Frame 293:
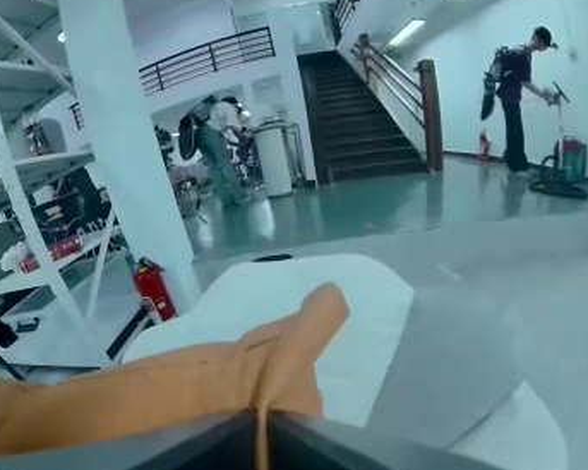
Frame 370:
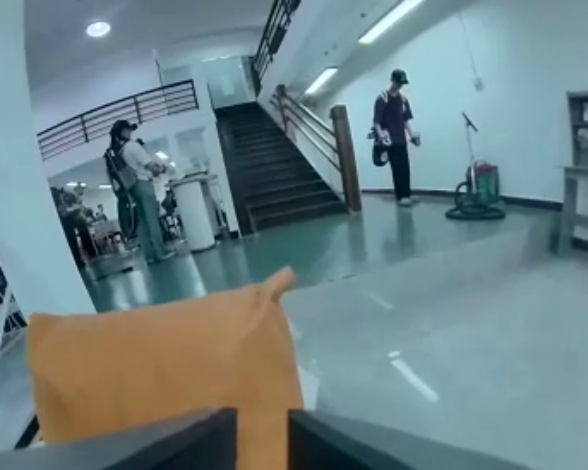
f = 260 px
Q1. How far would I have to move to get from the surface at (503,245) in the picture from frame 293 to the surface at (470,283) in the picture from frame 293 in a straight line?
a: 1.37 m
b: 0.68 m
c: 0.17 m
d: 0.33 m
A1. d

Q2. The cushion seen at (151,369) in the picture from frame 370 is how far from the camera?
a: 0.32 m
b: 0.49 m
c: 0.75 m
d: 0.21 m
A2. d

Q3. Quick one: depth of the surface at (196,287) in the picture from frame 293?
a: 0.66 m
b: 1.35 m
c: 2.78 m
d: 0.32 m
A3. b

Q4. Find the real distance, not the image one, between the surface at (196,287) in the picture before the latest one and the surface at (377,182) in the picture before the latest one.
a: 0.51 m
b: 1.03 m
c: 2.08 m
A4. c

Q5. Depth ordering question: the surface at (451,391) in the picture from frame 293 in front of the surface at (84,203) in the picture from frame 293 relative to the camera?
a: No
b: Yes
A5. b

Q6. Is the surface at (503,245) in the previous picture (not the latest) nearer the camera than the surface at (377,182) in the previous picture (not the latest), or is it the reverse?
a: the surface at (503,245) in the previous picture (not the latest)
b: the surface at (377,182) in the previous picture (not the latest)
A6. a

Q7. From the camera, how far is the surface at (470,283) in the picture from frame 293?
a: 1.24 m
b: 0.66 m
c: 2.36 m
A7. a

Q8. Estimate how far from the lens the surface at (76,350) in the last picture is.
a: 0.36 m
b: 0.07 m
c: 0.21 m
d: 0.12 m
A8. c

